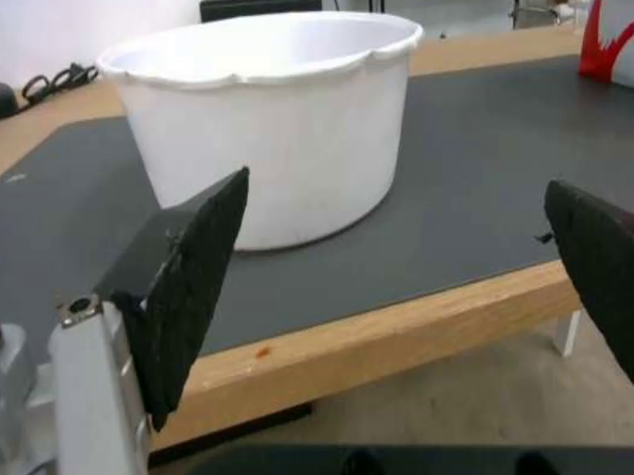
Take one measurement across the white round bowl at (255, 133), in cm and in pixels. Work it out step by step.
Actual span ~ 18.0 cm
Edge pixels: (139, 150), (403, 112)
Span in the image = sqrt((403 - 139)**2 + (150 - 112)**2) = 267 px
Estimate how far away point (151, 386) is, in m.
0.080
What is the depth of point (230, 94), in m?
0.207
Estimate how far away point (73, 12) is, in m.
0.678
